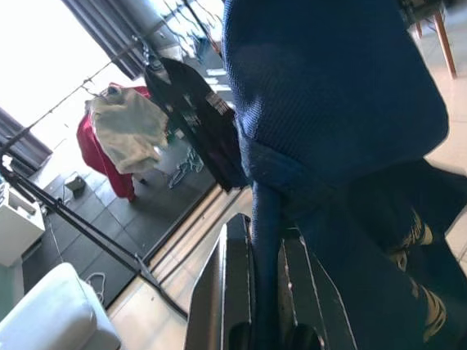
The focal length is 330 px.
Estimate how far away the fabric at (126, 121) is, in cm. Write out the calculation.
Real size ≈ 28.3 cm
Edge pixels: (106, 93), (155, 162)
Size in pixels = √((155 - 106)² + (162 - 93)²) = 85 px
Depth = focal length × real size / size in pixels = 330 × 28.3 / 85 = 109.9 cm
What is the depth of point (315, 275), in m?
0.07
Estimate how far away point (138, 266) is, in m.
1.35
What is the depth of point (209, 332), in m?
0.06
